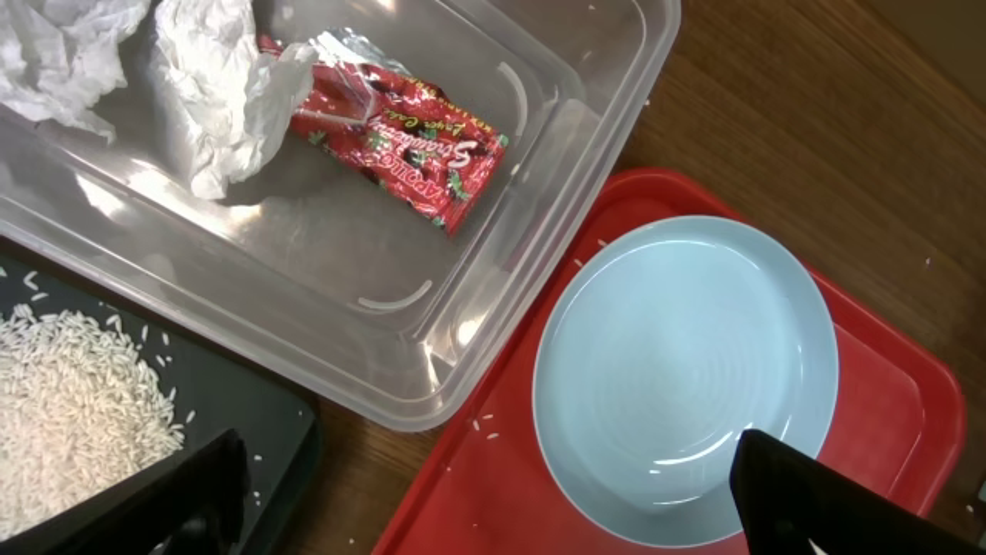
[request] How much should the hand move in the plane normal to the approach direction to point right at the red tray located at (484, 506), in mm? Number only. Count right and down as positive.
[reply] (-5, 163)
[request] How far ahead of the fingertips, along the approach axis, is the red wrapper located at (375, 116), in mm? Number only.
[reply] 172
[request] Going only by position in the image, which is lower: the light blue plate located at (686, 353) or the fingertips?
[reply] the fingertips
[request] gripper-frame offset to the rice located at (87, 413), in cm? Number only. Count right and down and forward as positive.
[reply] (-20, 9, 11)
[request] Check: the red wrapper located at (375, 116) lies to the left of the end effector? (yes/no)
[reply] yes
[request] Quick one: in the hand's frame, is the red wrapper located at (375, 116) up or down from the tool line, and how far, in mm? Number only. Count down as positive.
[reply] -38
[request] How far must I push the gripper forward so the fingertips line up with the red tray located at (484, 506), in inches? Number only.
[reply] 5
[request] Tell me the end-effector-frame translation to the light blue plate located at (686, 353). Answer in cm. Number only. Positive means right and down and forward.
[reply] (11, 10, 17)
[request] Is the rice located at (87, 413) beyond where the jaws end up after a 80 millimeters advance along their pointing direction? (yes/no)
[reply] yes
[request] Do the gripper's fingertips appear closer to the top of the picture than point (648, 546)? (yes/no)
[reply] yes
